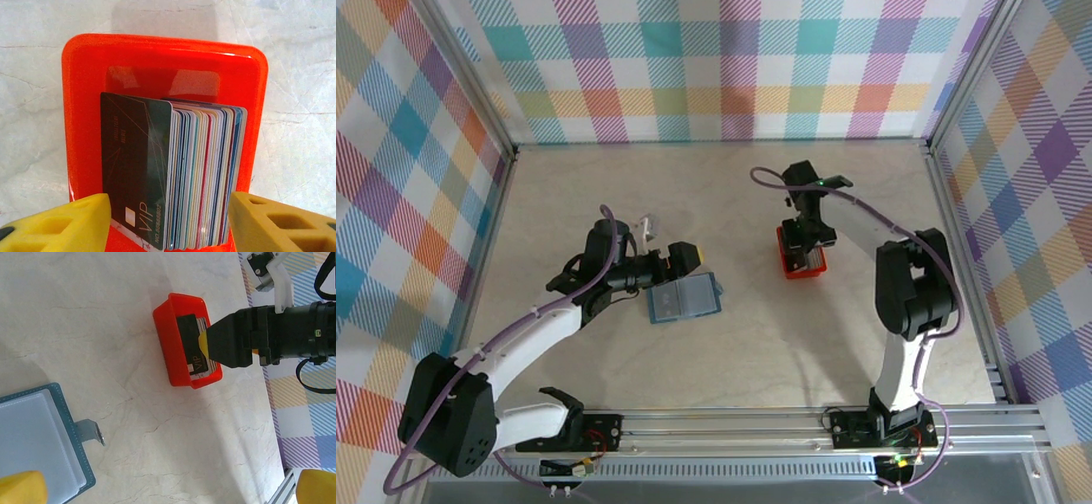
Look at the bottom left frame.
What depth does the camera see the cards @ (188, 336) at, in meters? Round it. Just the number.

0.36

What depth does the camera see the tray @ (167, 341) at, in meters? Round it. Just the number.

0.35

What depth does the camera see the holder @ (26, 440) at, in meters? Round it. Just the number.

0.20

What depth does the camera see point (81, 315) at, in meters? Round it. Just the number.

0.27

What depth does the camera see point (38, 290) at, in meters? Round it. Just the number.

0.24

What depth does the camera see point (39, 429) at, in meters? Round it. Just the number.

0.21

